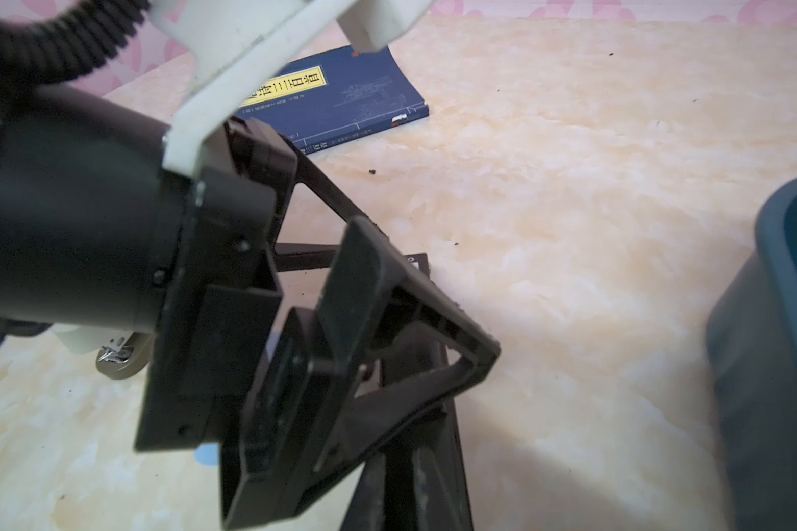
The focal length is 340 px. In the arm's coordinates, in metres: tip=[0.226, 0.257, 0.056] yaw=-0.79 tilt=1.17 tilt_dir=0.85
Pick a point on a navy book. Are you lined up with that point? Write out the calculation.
Navy book: pixel (340, 95)
Spot straight below the gripper: (392, 471)
Offset right in the picture ~ -0.059 m
Offset up in the picture ~ 0.326 m
Picture right, in the arm's axes = (cos(yaw), sin(yaw)) = (cos(-0.79), sin(-0.79)) = (0.704, -0.710)
Picture up, in the arm's axes = (-sin(yaw), cos(yaw)) = (0.710, 0.704)
Move = offset right * picture right + offset up * picture up = -0.059 * (0.704, -0.710) + 0.326 * (0.710, 0.704) = (0.190, 0.271) m
Goal = tip + move = (0.226, 0.257) + (0.190, 0.271) = (0.416, 0.528) m
Distance to move = sqrt(0.190**2 + 0.271**2) = 0.331 m
Lined up (within 0.02 m)? 0.331 >= 0.02, so no
